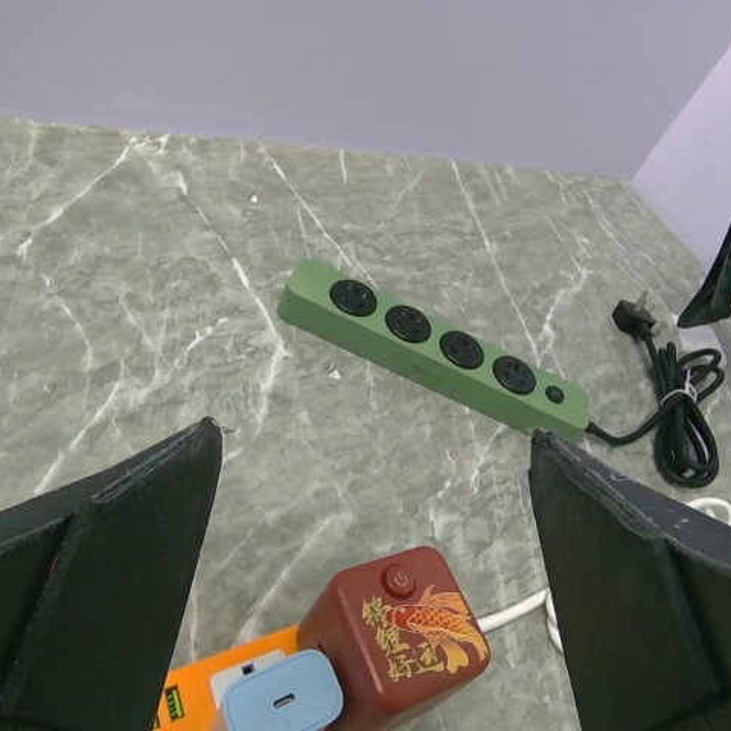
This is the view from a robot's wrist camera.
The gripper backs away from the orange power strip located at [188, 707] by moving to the right.
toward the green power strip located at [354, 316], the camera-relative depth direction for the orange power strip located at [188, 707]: farther
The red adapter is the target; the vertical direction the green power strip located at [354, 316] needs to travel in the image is down.
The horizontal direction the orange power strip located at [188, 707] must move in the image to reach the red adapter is right.
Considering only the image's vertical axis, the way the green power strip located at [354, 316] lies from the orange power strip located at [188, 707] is up.
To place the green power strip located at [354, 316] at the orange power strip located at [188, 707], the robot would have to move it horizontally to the left in the image.
